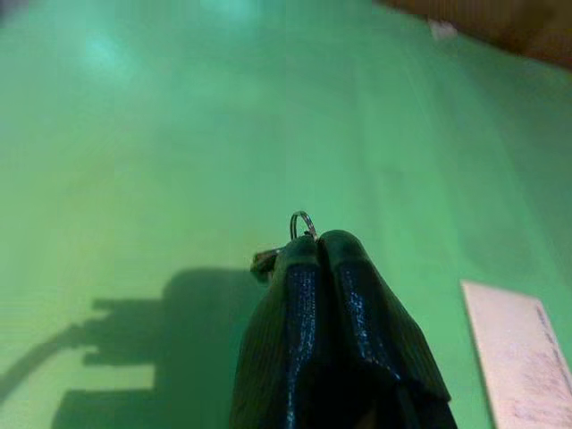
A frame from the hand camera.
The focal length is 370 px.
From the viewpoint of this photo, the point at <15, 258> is five inches away.
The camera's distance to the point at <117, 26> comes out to nine inches.
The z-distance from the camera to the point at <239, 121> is eight inches.
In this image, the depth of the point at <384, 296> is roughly three inches.
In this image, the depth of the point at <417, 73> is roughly thirteen inches.
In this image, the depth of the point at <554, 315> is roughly eight inches.
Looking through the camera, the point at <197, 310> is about six inches away.
